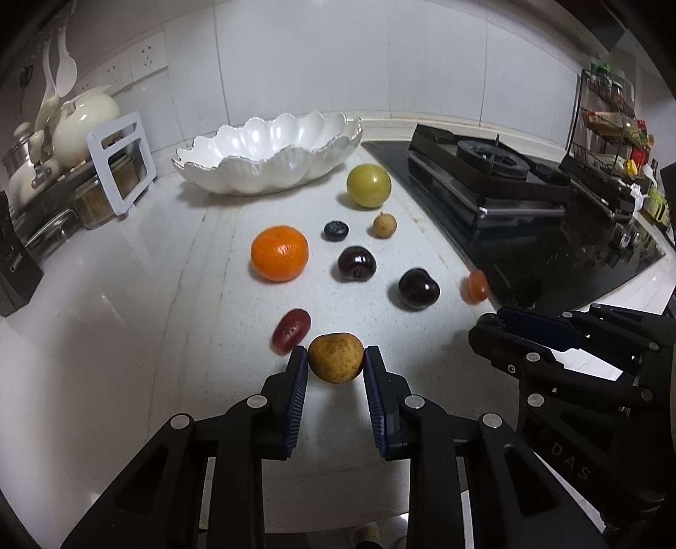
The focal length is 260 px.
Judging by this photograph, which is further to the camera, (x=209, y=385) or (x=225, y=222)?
(x=225, y=222)

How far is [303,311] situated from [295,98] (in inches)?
18.33

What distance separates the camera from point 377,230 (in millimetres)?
230

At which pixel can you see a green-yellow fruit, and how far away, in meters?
(369, 186), 0.245 meters

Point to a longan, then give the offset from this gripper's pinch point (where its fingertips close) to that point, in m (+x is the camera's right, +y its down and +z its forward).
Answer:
(384,224), offset (0.045, -0.089, 0.093)

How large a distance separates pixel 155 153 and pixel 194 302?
47.2 centimetres

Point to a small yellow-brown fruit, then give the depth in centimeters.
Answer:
[335, 357], 10.7 centimeters

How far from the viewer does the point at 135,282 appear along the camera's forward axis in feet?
0.697

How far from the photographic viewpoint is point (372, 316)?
0.176 meters

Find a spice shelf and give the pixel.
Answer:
[612,123]

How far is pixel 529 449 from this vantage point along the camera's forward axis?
0.046m

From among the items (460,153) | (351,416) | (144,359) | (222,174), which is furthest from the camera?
(460,153)

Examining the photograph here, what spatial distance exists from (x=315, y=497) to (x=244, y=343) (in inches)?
4.22

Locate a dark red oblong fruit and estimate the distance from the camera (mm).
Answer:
[291,330], 154 mm

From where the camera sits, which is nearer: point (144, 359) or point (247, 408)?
point (247, 408)

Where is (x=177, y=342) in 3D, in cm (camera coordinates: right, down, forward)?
(-11.7, 4.1, 16.4)

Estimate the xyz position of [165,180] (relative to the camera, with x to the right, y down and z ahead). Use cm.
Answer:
(-35.0, -21.9, 42.0)

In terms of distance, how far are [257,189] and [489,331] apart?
0.907ft

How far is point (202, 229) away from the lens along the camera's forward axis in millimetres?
268

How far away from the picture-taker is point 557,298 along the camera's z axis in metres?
0.167

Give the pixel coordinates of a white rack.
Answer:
[123,165]

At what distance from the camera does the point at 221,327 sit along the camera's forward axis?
17.3 cm

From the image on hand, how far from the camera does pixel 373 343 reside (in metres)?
0.161
